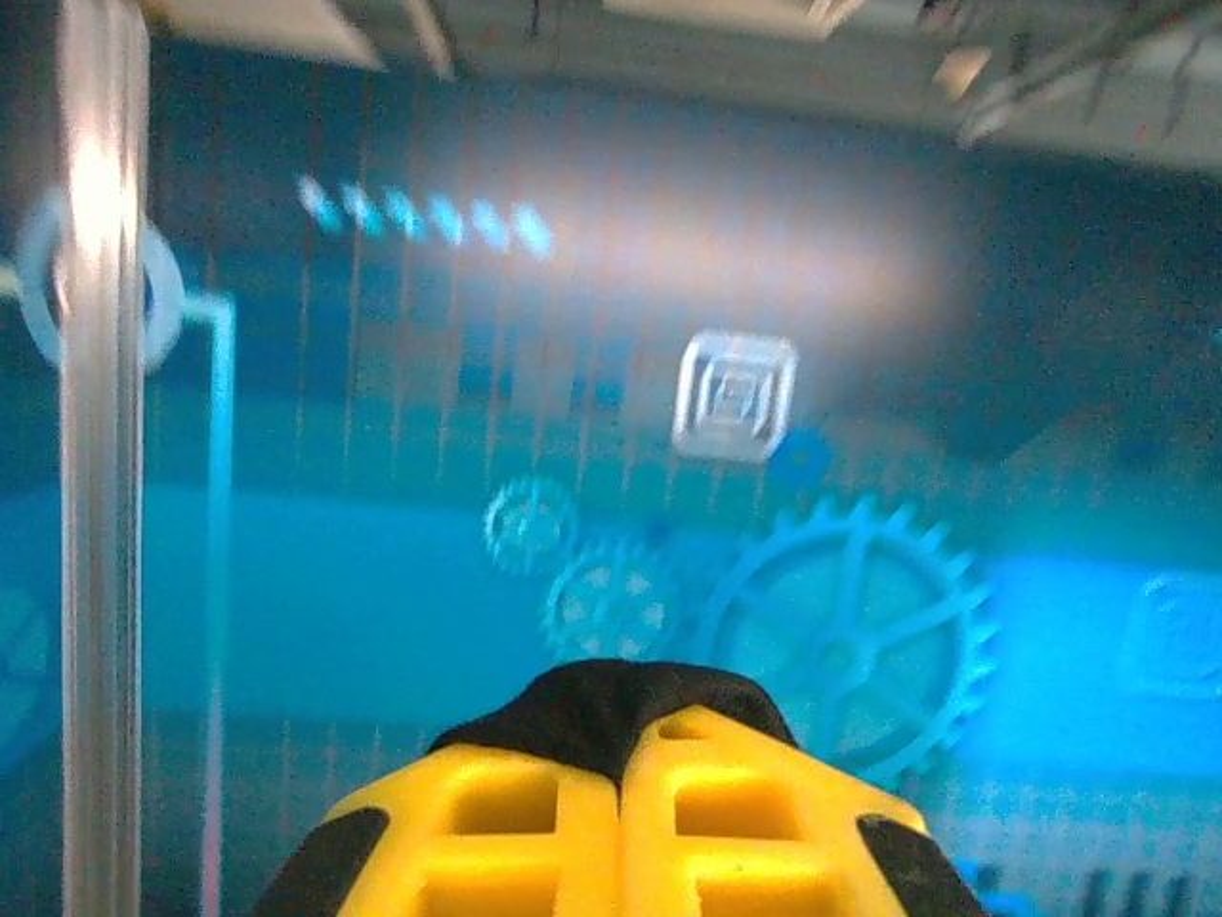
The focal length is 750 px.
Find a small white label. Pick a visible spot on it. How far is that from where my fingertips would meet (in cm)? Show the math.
Where the fingertips would meet: pixel (621, 730), depth ≈ 9.3 cm
Small white label: pixel (736, 377), depth ≈ 60.4 cm
Ahead = object depth - fingertip depth = 60.4 - 9.3 = 51.1 cm
Right of the fingertips ≈ 10.0 cm
Down from the fingertips ≈ -9.9 cm
Total distance = sqrt(ahead^2 + right^2 + down^2) = sqrt(51.1^2 + 10.0^2 + (-9.9)^2) = 53.0 cm
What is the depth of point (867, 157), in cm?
57.9
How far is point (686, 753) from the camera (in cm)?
7.3
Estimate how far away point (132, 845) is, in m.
0.624
